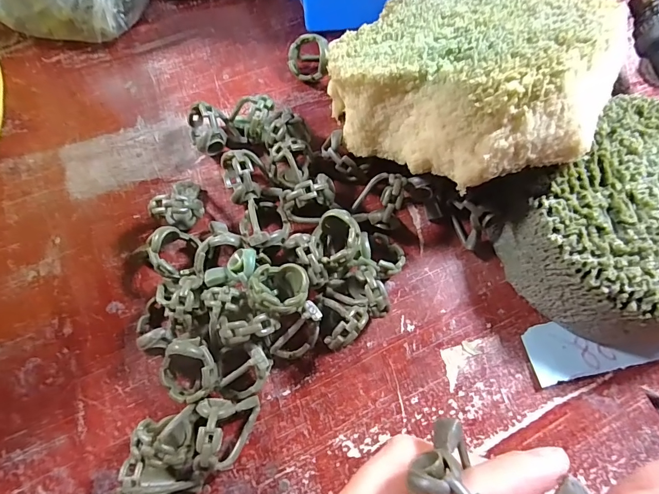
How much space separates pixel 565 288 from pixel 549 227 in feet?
0.09

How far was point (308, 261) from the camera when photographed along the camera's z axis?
0.17m

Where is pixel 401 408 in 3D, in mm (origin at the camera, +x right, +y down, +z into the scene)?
(32, 73, 174)

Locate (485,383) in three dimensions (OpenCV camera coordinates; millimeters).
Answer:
(71, 62, 178)

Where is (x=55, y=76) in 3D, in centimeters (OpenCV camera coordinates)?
(-16.1, -10.0, 22.8)

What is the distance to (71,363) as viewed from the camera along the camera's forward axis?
0.18 meters

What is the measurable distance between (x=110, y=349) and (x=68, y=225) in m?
0.07

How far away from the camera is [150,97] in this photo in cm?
22.3

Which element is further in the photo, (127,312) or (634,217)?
(127,312)

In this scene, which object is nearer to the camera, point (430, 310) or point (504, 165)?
point (504, 165)

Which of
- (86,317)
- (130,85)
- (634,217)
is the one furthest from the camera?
(130,85)

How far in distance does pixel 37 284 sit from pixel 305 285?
0.13 meters

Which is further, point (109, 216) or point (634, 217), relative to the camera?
point (109, 216)

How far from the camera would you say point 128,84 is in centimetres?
22.5

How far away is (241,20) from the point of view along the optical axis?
24.1 cm

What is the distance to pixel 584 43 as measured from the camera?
0.14 metres

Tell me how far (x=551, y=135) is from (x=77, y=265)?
0.722 ft

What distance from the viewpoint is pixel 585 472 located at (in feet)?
0.55

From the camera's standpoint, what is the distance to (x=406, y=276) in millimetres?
193

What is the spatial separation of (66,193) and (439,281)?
199 millimetres

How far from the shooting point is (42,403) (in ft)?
0.57

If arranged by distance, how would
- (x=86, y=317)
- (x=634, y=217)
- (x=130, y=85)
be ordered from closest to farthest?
1. (x=634, y=217)
2. (x=86, y=317)
3. (x=130, y=85)

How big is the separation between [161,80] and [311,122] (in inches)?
3.64
